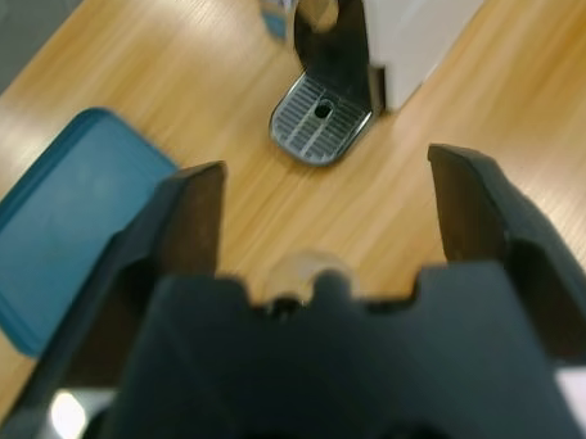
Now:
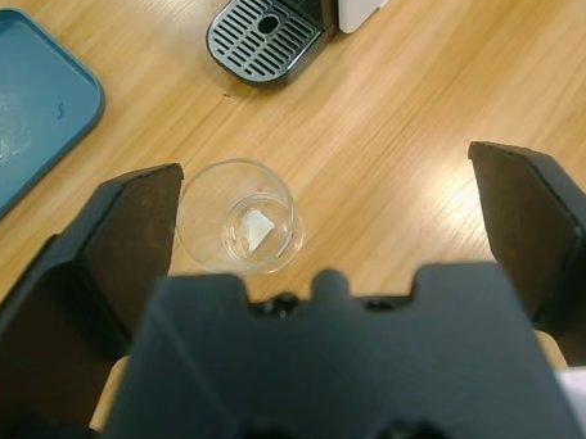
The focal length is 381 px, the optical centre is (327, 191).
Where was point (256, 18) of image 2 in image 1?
[312, 104]
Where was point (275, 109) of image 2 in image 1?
[333, 183]
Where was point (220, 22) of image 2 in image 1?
[282, 110]
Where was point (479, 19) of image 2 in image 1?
[521, 85]
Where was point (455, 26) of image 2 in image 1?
[497, 93]
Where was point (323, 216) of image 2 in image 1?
[383, 282]
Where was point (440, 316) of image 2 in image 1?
on the gripper
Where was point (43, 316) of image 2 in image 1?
on the gripper
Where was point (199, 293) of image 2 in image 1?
on the gripper
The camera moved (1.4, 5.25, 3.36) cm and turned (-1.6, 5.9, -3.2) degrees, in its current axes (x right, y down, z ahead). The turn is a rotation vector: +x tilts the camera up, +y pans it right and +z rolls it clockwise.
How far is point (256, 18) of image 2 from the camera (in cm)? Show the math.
In image 1: (312, 104)
Lens distortion: small
Corrected for the turn = (312, 104) rotated by (1.6, -5.9, 3.2) degrees = (277, 90)
Parallax in y = 90 - 18 = 72 px
Pixels from centre = 90 - 191 = -101 px
Depth = (focal length * move down - pixels from centre * move ahead) / parallax = (381 * 5.25 - (-101) * 3.36) / 72 = (2000.25 - (-339.36)) / 72 = 2339.61 / 72 = 32.5 cm
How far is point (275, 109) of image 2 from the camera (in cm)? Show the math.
In image 1: (333, 183)
Lens distortion: small
Corrected for the turn = (333, 183) rotated by (1.6, -5.9, 3.2) degrees = (294, 172)
Parallax in y = 172 - 109 = 63 px
Pixels from centre = 172 - 191 = -19 px
Depth = (focal length * move down - pixels from centre * move ahead) / parallax = (381 * 5.25 - (-19) * 3.36) / 63 = (2000.25 - (-63.84)) / 63 = 2064.09 / 63 = 32.8 cm
